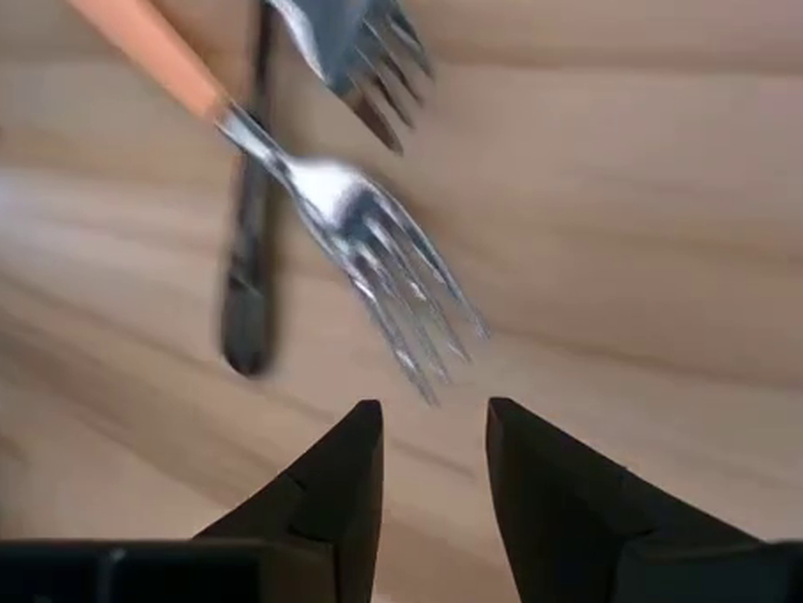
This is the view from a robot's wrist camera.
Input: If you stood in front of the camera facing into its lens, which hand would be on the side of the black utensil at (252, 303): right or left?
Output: Right
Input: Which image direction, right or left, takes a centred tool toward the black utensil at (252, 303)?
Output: Left
